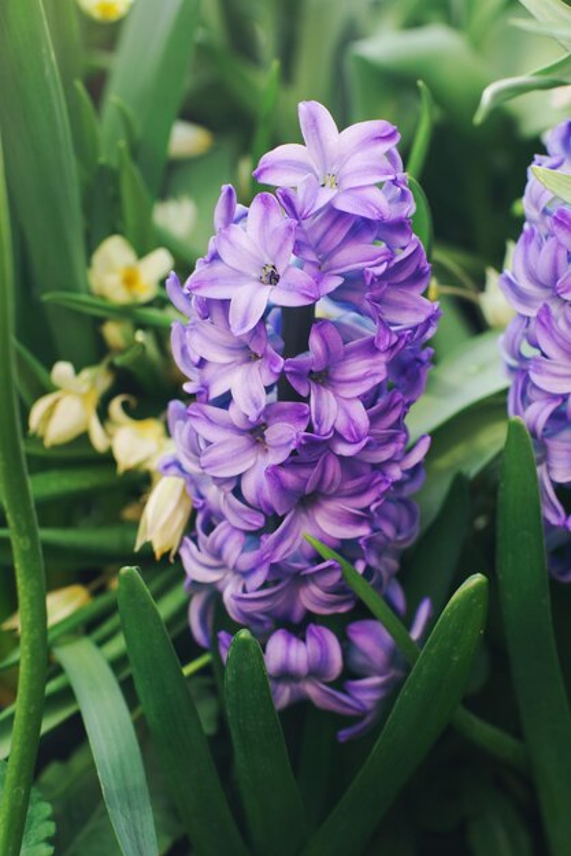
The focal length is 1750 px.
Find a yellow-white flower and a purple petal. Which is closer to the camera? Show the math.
Yellow-white flower: pixel (71, 406), depth ~ 47.2 cm
Purple petal: pixel (319, 134), depth ~ 38.3 cm
Compare the depths: 38.3 < 47.2
Closer to the camera: purple petal
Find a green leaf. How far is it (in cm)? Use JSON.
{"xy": [112, 745], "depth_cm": 41.3}
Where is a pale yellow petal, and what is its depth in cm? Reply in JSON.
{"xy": [66, 420], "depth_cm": 47.1}
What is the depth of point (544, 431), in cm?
41.3
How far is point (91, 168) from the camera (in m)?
0.505
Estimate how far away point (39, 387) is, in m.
0.494
